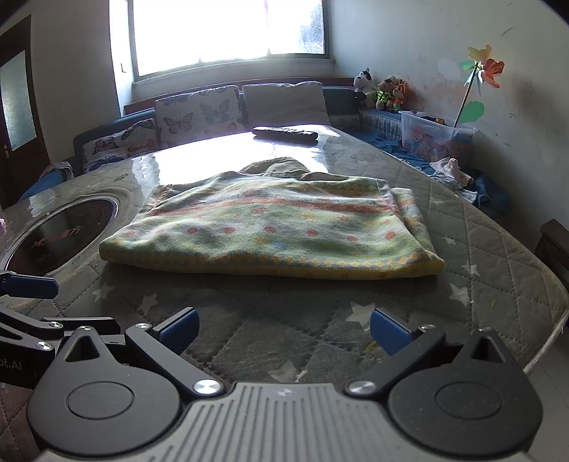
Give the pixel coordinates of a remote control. (284,135)
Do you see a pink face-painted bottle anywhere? no
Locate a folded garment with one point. (270,227)
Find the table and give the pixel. (498,256)
